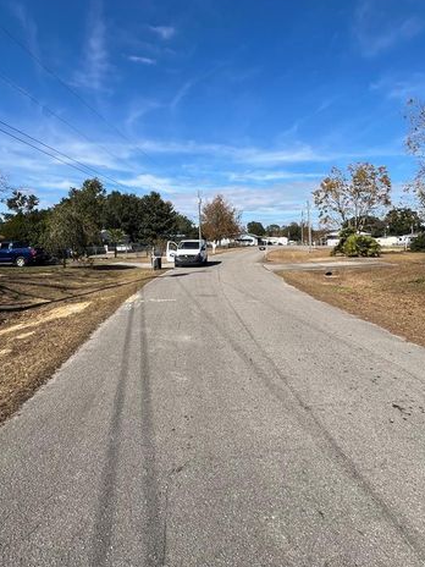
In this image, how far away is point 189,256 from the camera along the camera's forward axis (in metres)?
30.1

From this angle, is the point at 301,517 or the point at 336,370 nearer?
the point at 301,517

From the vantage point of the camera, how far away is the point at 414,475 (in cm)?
346

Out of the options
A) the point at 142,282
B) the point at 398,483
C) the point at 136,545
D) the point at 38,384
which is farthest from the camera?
the point at 142,282

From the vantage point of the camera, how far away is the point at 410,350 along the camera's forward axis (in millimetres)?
7379

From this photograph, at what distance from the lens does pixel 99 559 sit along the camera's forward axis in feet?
8.22

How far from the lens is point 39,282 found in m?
18.8

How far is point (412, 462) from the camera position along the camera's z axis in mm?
3670

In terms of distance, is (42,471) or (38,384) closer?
(42,471)

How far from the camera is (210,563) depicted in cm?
249

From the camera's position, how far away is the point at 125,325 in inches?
369

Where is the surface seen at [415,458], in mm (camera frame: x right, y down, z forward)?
(1633, 1399, 3737)

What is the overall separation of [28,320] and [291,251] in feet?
179

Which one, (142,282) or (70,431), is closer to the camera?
(70,431)

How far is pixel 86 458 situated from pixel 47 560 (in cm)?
111

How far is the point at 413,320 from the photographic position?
402 inches

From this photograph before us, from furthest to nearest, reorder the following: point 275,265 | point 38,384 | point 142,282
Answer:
point 275,265
point 142,282
point 38,384

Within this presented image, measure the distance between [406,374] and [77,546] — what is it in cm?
477

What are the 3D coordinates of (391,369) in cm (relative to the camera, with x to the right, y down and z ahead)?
(244, 116, 622)

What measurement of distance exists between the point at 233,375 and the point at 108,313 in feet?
19.2

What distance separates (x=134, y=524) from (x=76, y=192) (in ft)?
265

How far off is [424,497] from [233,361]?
11.8ft

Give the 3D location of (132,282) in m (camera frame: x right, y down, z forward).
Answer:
(-3.59, -0.05, 19.44)
